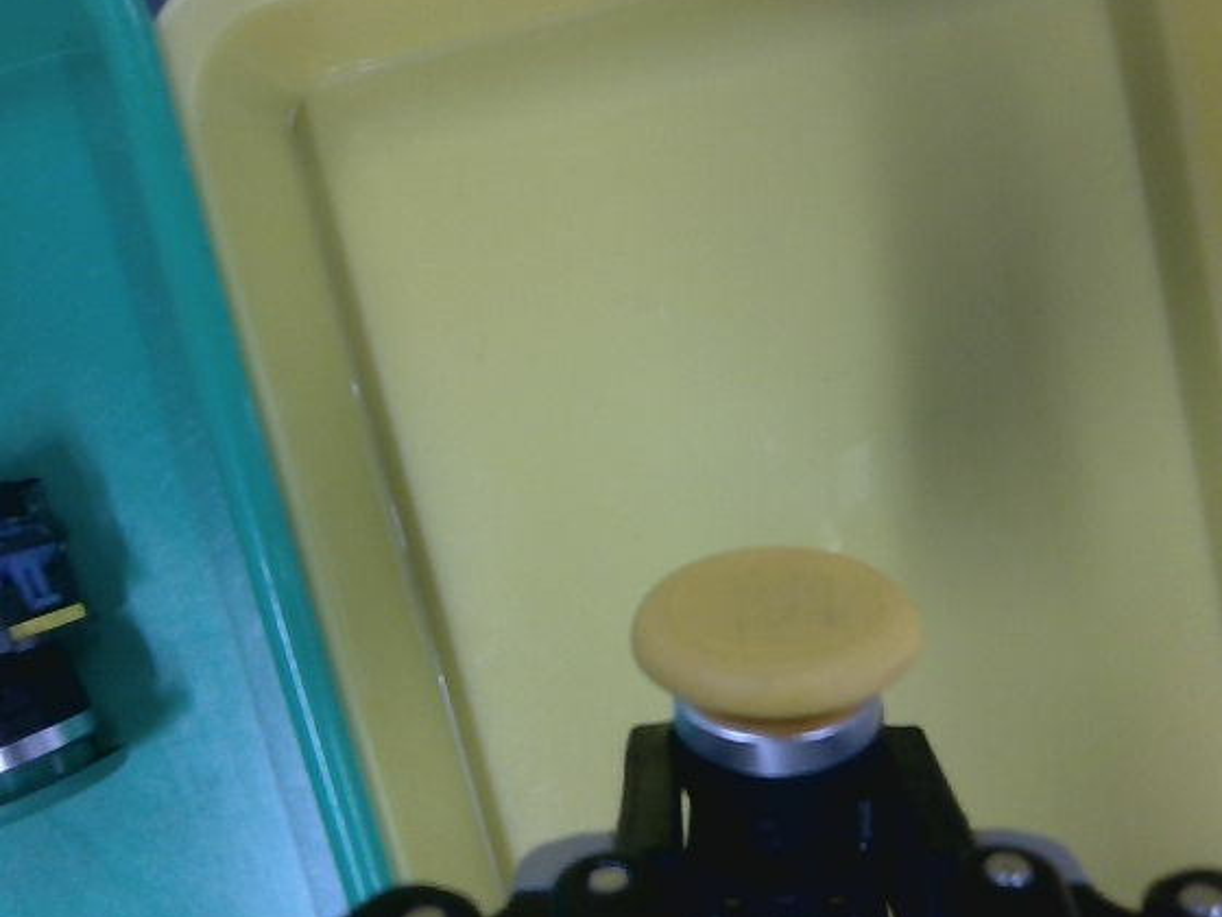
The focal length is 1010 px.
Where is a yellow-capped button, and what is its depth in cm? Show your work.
Pixel: (764, 632)
Endpoints: (633, 635), (919, 635)
Apparent size = 919 − 633 = 286 px
Actual size ≈ 4.1 cm
Depth = focal length × actual size / apparent size = 1010 × 4.1 / 286 = 14.5 cm
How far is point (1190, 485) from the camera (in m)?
0.259
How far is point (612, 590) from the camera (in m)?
0.264
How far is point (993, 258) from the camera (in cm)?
25.3
